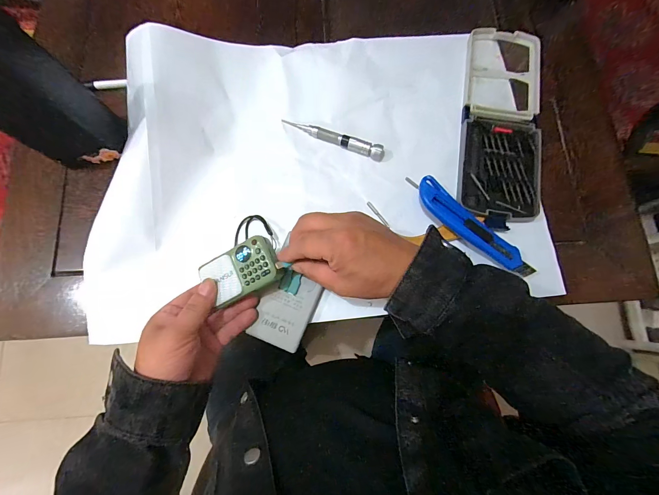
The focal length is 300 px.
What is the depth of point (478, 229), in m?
0.37
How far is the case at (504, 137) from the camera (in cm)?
42.0
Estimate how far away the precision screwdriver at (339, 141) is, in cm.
41.7
